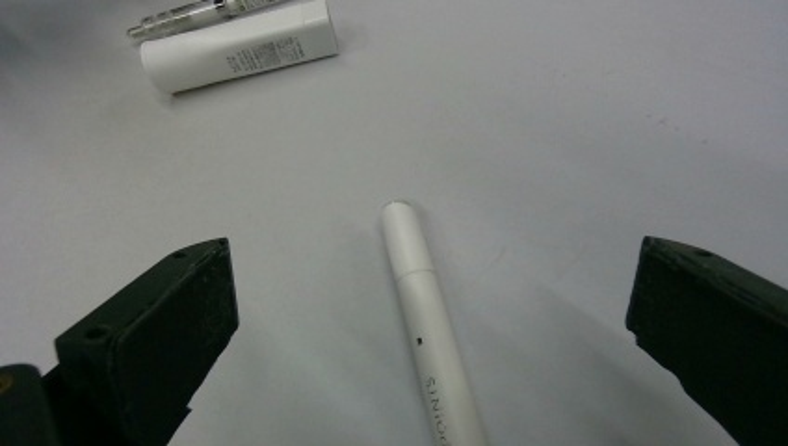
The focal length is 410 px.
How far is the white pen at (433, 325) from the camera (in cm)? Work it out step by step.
Physical size ≈ 1.2 cm
Opposite edges: (407, 333), (448, 321)
Size in pixels = √((448 − 407)² + (333 − 321)²) = 43 px
Depth = focal length × physical size ÷ size in pixels = 410 × 1.2 ÷ 43 = 11.4 cm
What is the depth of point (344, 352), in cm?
12.3
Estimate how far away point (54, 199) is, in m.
0.177
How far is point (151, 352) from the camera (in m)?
0.062
